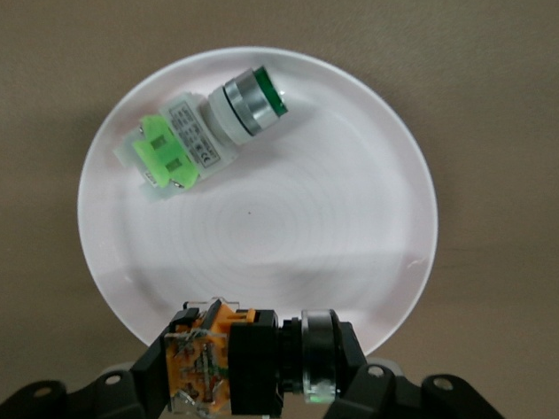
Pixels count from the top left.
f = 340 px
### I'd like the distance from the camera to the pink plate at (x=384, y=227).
187 millimeters

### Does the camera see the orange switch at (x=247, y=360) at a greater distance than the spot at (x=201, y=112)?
no

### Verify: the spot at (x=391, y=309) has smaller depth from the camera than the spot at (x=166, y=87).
no

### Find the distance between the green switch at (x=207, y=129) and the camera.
150 millimeters

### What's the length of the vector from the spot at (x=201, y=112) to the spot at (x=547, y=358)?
248 millimeters

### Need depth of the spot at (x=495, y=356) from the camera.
211 millimeters

